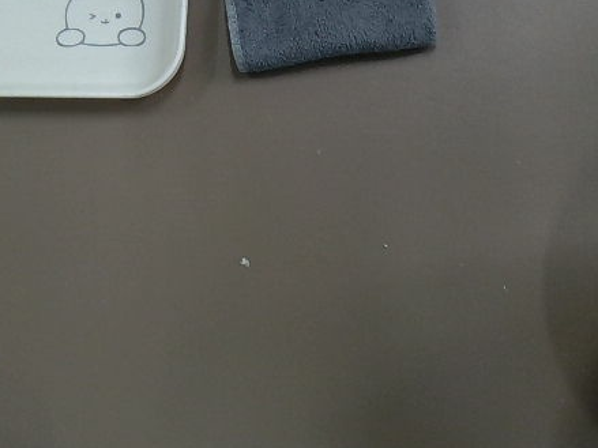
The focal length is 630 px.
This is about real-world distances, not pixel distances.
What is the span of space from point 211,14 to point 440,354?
24.6cm

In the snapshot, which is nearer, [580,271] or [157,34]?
[580,271]

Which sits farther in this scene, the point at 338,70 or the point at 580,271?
the point at 338,70

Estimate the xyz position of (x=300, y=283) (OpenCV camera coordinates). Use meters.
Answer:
(0.001, 0.035, 0.371)

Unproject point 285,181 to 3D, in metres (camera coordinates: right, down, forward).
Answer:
(-0.008, -0.025, 0.375)

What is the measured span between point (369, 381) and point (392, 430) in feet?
0.096

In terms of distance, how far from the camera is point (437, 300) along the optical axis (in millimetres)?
358

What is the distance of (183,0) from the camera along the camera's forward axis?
0.382 meters

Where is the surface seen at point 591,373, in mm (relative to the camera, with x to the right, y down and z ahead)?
(159, 81, 342)

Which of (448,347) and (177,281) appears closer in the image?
(448,347)

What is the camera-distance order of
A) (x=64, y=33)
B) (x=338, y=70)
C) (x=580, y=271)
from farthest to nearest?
(x=64, y=33)
(x=338, y=70)
(x=580, y=271)

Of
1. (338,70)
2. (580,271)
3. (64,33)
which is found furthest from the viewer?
(64,33)

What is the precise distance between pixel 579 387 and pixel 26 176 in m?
0.351

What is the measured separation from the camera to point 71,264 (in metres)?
0.395

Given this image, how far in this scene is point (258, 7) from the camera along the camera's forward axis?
14.70 inches

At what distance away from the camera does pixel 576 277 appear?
0.346 m

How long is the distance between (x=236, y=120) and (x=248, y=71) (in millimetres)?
31

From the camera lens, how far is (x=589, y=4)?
1.153 feet

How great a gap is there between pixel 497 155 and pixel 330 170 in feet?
0.318

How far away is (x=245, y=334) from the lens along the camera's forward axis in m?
0.375

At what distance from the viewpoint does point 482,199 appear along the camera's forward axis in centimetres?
35.6

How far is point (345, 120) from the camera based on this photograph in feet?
1.218

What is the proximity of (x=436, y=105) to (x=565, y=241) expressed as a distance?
0.346 ft
